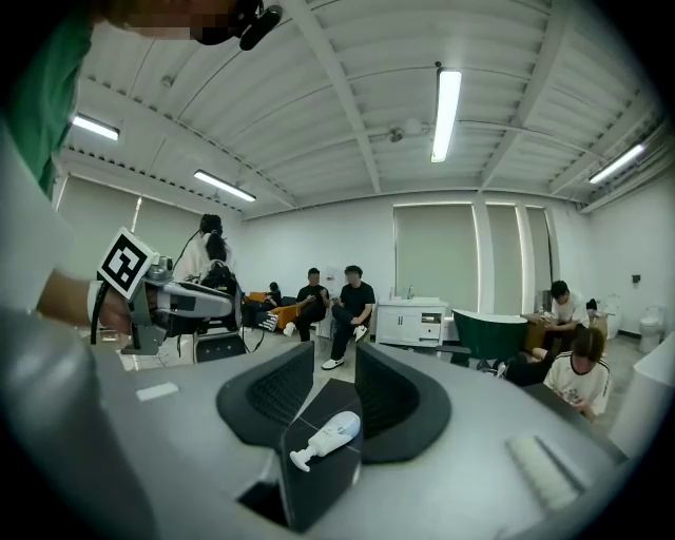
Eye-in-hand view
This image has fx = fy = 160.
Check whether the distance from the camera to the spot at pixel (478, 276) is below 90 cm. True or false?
False

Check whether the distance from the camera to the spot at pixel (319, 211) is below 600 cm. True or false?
True

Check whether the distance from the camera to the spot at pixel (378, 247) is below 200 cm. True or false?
False

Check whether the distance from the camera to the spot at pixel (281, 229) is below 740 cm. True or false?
True

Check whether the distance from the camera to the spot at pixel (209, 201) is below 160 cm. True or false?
False

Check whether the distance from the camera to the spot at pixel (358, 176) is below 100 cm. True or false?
False

